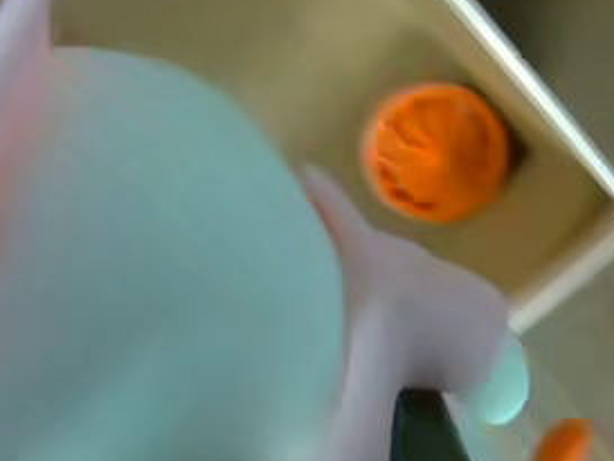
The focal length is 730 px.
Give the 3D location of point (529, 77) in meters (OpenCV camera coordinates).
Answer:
(0.089, -0.061, 0.287)

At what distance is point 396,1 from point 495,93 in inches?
2.12

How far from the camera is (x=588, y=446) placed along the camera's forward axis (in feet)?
1.11

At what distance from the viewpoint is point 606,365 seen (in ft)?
1.07

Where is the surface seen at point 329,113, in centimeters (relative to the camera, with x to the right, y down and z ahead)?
(0.9, -4.7, 28.9)

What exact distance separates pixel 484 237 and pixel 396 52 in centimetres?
8.3

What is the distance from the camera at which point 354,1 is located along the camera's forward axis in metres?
0.28

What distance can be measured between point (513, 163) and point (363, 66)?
7.1cm

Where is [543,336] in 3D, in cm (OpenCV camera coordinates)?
(10.2, 4.5, 32.1)

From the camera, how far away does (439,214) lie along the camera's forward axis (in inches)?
10.87

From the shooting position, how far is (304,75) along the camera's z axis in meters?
0.28

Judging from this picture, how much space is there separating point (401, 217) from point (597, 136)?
0.282 ft

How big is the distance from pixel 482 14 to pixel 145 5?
5.16 inches

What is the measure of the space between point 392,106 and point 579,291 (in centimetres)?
12.0

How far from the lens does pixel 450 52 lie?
11.16 inches

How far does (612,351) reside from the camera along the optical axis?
324mm

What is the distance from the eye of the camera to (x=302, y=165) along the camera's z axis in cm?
29.6

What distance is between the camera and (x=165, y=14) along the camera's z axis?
0.28 meters
